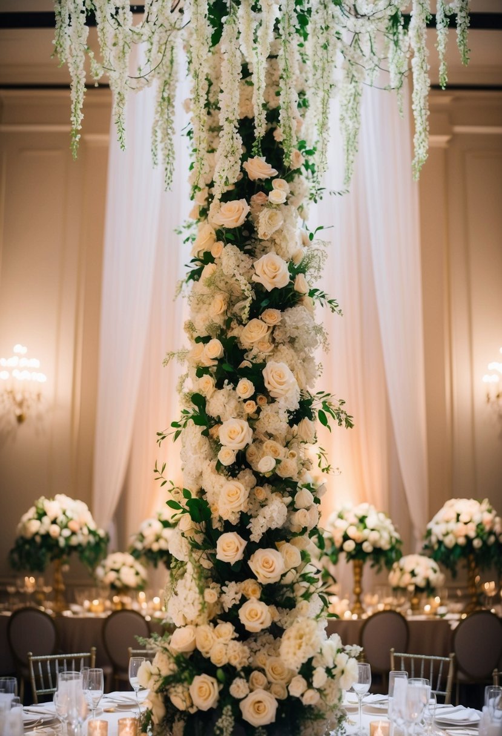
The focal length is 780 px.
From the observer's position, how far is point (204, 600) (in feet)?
7.77

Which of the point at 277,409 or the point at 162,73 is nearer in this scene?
the point at 277,409

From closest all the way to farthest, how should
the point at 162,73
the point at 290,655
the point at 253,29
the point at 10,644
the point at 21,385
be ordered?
the point at 290,655
the point at 253,29
the point at 162,73
the point at 10,644
the point at 21,385

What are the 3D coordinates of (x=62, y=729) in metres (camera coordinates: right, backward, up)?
(-0.62, -2.57, -1.19)

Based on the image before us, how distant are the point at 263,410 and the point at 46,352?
198 inches

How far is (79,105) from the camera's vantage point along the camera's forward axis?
3.27 m

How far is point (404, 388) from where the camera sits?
22.5 feet

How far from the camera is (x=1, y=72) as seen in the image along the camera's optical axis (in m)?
7.41

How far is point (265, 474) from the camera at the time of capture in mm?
2447

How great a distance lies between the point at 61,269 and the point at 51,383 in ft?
3.52

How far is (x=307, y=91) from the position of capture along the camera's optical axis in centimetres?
325

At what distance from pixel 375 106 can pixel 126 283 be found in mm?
2804

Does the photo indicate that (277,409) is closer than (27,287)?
Yes

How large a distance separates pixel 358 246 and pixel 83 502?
11.1ft

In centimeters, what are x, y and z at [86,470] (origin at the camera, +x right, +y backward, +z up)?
(-147, -695, -91)

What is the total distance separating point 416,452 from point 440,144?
9.62 ft

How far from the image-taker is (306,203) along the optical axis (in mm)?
3104

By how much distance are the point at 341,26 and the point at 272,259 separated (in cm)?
144

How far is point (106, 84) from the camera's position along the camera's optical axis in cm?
743

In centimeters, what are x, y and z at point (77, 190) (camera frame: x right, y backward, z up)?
(-163, -735, 167)

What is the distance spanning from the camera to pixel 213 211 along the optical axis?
2.64 metres

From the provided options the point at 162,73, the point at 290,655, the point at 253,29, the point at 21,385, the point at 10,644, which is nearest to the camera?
the point at 290,655
